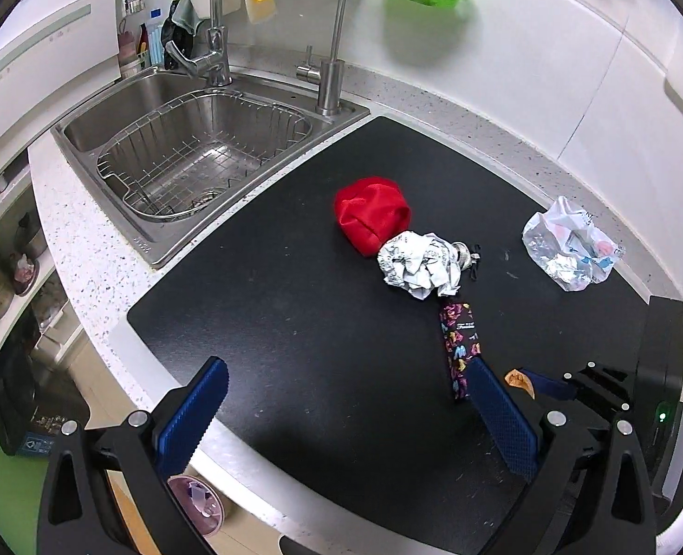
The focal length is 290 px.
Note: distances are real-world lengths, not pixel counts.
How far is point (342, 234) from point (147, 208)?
9.01 inches

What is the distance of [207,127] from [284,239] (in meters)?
0.42

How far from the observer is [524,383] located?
19.1cm

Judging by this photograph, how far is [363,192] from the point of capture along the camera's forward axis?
23.5 cm

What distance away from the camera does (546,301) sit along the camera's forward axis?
0.26 m

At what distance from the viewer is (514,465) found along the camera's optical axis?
0.200 feet

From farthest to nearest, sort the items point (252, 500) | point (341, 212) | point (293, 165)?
point (293, 165), point (341, 212), point (252, 500)

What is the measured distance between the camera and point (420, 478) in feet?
0.52

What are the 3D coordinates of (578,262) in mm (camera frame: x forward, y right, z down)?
(246, 276, -18)

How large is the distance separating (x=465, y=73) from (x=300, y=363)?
457 millimetres

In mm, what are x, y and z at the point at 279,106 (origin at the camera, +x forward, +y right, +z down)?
(410, -104, -288)

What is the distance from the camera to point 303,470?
156 millimetres

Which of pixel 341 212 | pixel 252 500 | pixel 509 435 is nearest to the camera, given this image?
pixel 509 435

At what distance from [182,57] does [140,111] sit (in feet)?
1.29

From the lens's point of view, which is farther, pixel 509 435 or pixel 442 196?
pixel 442 196

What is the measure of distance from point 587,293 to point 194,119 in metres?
0.73

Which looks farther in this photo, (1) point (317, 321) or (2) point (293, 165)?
(2) point (293, 165)

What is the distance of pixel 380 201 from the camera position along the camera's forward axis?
225mm

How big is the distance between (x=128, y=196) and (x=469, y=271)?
0.41m

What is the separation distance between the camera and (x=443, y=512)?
14.4 cm

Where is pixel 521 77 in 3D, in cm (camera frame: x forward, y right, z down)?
(27.7, 26.3, -29.4)

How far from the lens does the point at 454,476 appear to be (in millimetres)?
160
